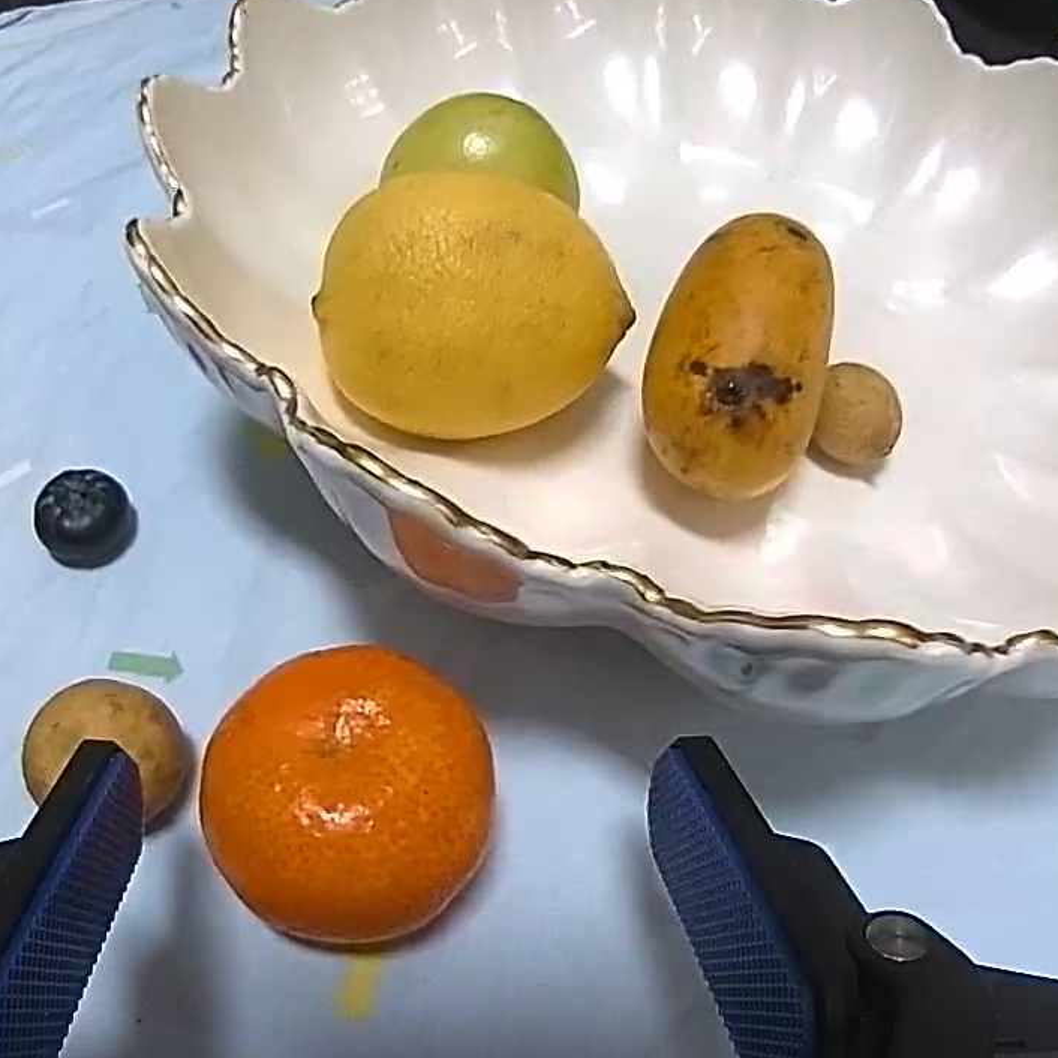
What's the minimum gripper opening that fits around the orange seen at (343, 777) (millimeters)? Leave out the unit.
42
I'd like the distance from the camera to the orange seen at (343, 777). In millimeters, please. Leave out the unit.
122
